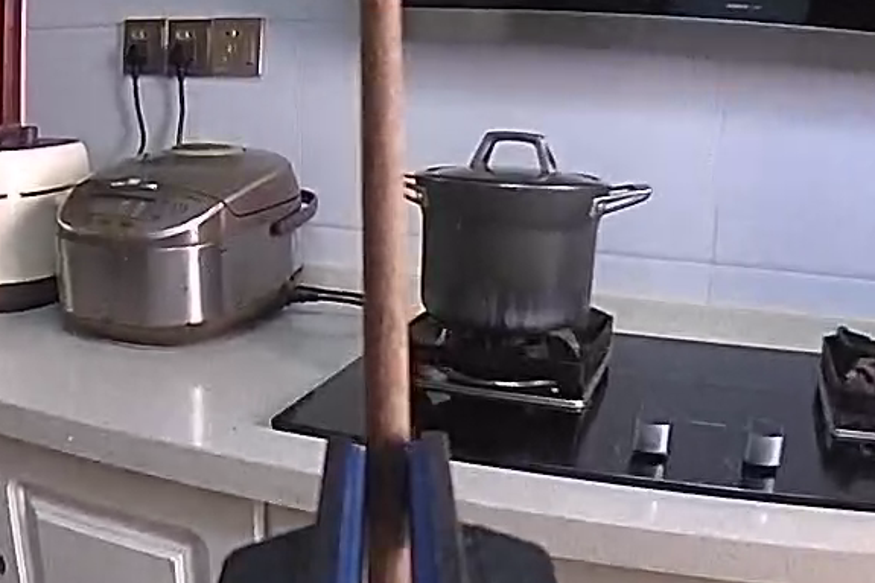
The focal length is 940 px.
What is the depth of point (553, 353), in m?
0.944
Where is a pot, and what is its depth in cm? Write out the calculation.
Pixel: (505, 232)
Endpoints: (462, 326), (548, 147)
Apparent size = sqrt((548 - 462)^2 + (326 - 147)^2) = 199 px
Real size: about 21.4 cm
Distance from the camera = focal length * real size / apparent size = 940 * 21.4 / 199 = 101.1 cm
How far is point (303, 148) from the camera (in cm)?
140.6
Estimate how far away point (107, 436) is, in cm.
86.2
